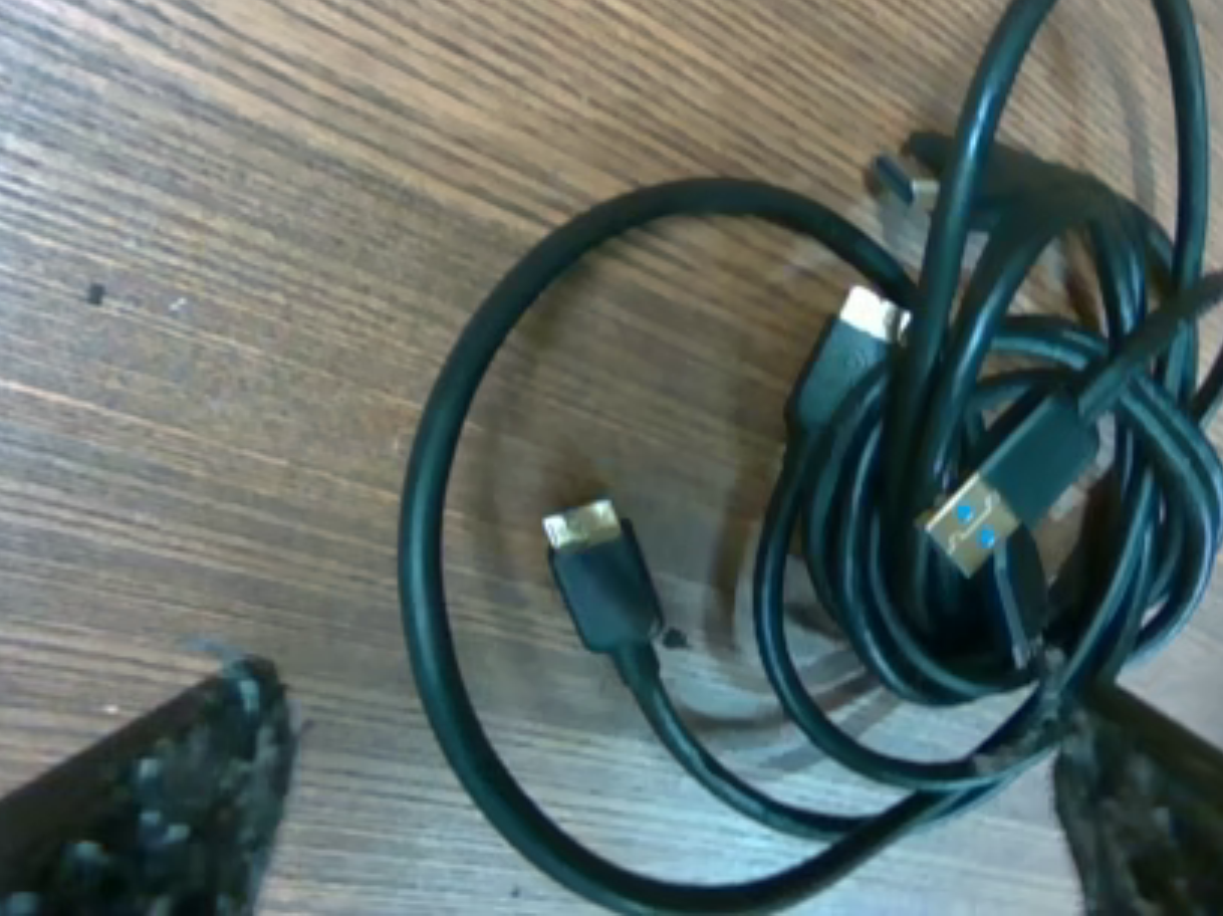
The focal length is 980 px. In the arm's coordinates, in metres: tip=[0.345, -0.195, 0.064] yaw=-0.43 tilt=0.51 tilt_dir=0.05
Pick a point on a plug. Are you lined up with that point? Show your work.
Plug: pixel (597, 555)
Where the gripper would land: (479, 483)
Offset right in the image ≈ 0.016 m
Offset up in the image ≈ -0.011 m
Image right, in the arm's axes = (cos(yaw), sin(yaw)) = (cos(-0.43), sin(-0.43)) = (0.909, -0.417)
Image up, in the arm's axes = (-sin(yaw), cos(yaw)) = (0.417, 0.909)
Move = offset right × image right + offset up × image up = 0.016 × (0.909, -0.417) + (-0.011) × (0.417, 0.909) = (0.010, -0.017) m
New position = tip + move = (0.345, -0.195) + (0.010, -0.017) = (0.355, -0.212) m
Distance to move = √(0.010² + (-0.017)²) = 0.01972 m
Lined up (within 0.02 m)? 0.01972 < 0.02, so yes
